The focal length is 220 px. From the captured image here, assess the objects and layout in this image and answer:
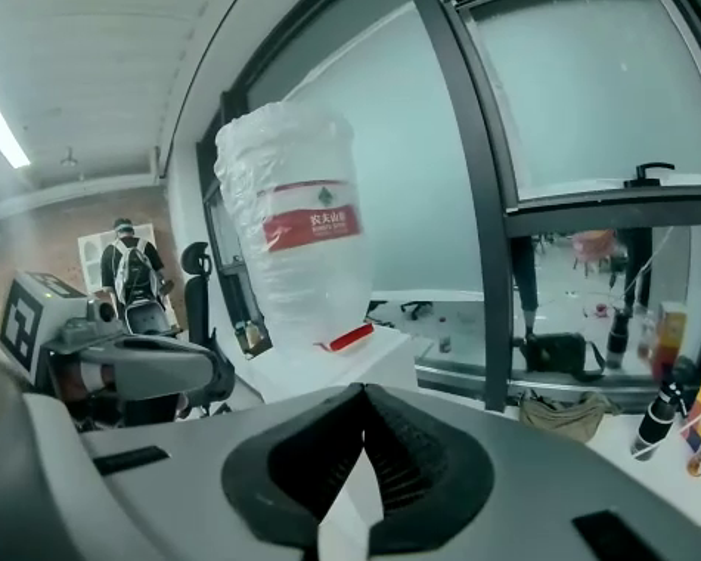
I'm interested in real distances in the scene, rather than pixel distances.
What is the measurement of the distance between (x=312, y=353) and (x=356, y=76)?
42.88 inches

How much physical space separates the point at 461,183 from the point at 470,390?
0.750 metres

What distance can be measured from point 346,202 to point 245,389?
2.053 metres

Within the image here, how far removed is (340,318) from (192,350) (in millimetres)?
271

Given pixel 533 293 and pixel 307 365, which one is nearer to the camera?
pixel 307 365

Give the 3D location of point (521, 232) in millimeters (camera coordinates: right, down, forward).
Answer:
(476, -134, 522)

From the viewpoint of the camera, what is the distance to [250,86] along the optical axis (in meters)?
1.444

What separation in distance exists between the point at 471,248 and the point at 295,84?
1.373 m

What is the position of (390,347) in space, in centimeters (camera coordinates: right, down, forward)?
(8.0, 13.7, 44.0)

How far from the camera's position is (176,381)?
140 mm

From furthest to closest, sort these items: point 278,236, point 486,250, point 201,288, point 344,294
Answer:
point 201,288
point 486,250
point 344,294
point 278,236

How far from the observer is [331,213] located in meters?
0.369

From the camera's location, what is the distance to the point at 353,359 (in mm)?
404

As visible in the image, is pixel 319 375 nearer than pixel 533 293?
Yes

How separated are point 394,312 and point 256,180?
0.921 meters

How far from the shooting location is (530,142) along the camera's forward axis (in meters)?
0.474

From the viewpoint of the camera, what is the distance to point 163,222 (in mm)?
2517

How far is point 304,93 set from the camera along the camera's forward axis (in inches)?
39.15

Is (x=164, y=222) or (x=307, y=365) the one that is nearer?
(x=307, y=365)

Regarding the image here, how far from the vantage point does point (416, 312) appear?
1.026 metres

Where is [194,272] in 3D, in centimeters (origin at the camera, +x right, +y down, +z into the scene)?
(-84.4, -4.2, 108.3)

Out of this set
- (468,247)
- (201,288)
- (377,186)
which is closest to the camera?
(468,247)

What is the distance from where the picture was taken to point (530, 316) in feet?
2.264
